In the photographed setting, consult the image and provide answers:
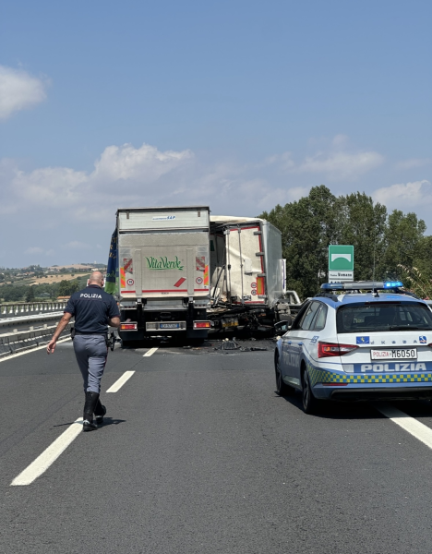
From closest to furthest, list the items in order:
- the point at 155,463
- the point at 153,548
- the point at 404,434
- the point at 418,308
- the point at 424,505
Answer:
the point at 153,548, the point at 424,505, the point at 155,463, the point at 404,434, the point at 418,308

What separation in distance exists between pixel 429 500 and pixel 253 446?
2.42 m

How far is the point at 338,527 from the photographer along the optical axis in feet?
16.2

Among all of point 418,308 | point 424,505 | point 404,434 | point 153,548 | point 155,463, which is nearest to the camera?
point 153,548

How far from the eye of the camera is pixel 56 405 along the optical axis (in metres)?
10.9

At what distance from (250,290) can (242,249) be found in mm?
1242

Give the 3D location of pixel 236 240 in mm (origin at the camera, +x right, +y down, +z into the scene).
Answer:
(609, -1069, 23500)

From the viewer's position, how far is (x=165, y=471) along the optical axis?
6621mm

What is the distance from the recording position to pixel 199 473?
6.54m

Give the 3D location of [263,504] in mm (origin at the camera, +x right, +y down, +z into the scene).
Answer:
(327, 1565, 5516)

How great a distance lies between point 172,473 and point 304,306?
5.19 metres

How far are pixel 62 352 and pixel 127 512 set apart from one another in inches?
677

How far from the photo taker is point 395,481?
613 cm

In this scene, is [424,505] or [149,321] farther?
[149,321]

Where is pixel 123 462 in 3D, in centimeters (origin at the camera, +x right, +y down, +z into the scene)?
(-81, 163, 704)

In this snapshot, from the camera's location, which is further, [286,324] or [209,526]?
[286,324]

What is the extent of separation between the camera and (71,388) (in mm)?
13016

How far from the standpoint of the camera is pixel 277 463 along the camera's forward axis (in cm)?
690

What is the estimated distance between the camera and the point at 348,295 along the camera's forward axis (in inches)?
403

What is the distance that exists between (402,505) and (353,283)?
18.7ft

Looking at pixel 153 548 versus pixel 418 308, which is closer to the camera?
pixel 153 548

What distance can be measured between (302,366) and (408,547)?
5651mm

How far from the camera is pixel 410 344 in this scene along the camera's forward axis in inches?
364
